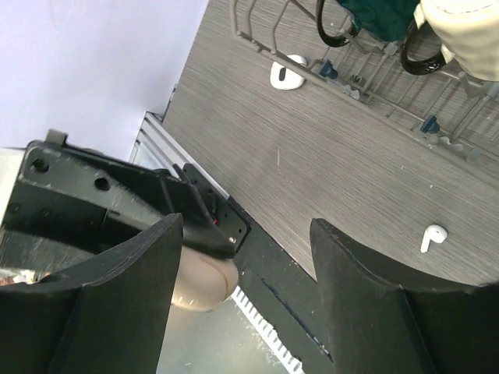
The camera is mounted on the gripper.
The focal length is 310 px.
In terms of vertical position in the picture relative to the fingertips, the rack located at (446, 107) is further up.
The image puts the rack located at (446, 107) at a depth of 0.298 metres.
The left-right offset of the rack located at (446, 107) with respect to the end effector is 0.195 metres right.
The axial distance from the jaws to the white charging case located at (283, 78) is 0.293 metres.
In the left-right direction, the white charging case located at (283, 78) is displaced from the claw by 0.045 metres right.
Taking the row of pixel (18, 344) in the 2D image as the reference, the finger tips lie above it.
